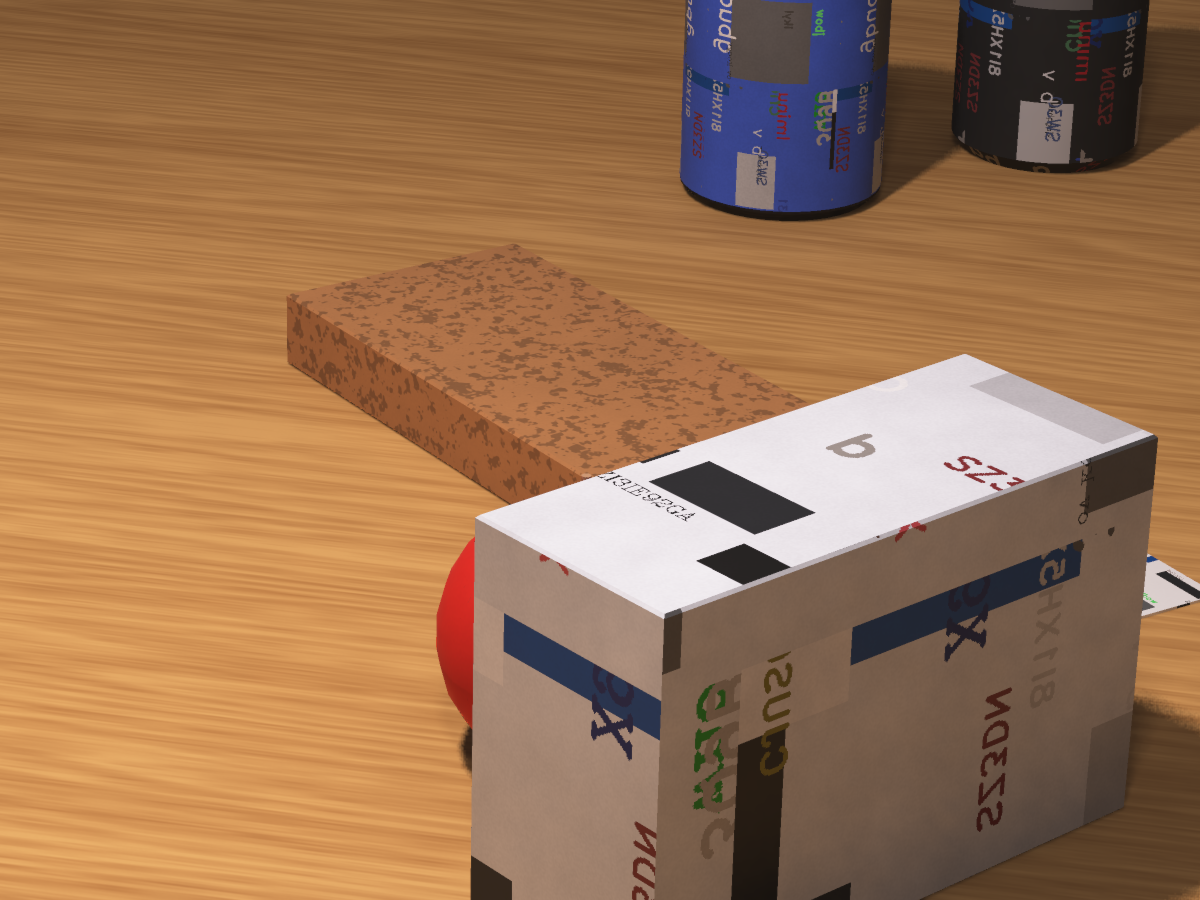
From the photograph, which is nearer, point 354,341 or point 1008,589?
point 1008,589

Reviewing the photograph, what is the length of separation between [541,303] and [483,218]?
146mm

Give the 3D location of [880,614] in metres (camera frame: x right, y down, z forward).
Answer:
(0.065, 0.038, 0.869)

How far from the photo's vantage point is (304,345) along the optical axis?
3.947 feet

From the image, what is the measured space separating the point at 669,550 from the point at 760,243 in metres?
0.488

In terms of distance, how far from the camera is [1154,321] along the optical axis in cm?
126.8

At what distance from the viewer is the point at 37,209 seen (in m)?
1.340

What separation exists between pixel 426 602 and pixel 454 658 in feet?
0.369

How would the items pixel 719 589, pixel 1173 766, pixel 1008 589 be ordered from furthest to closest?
pixel 1173 766
pixel 1008 589
pixel 719 589

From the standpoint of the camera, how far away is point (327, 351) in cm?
119.1

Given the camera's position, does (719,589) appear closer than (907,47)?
Yes

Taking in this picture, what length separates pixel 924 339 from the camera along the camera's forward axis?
1.248 m

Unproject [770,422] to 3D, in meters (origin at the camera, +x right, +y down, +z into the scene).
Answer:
(0.042, -0.007, 0.918)

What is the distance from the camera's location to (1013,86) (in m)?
1.386

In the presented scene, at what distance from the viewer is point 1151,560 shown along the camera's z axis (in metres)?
1.094

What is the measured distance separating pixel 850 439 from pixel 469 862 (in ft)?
0.464

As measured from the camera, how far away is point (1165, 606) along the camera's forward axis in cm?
106.6
